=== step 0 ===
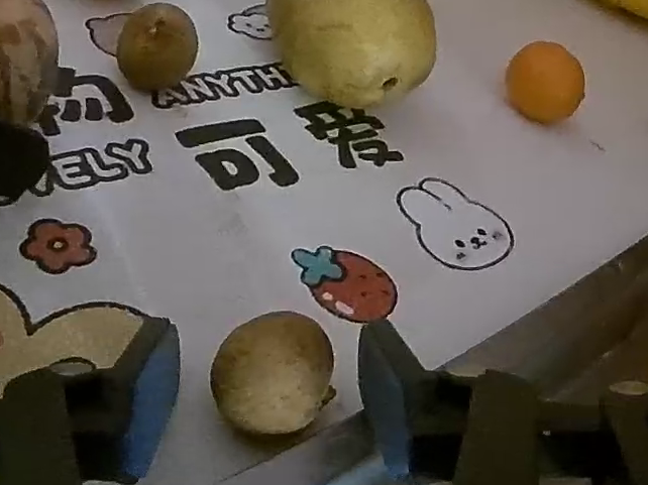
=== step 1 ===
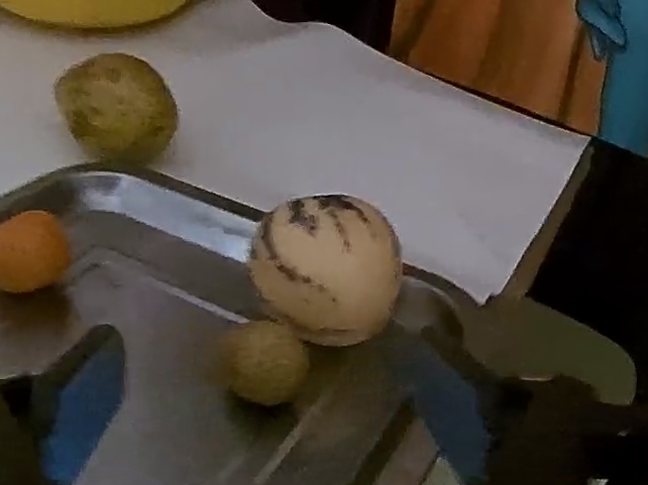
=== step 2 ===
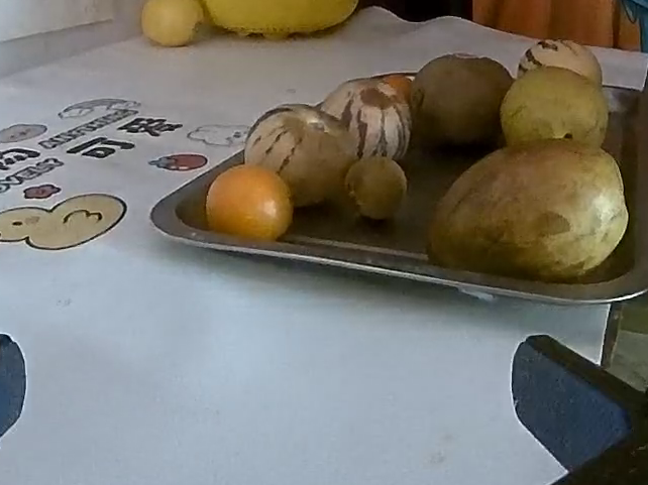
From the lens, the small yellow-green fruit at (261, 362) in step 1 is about 22.7 cm away.
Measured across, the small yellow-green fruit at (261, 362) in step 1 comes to 2.8 cm.
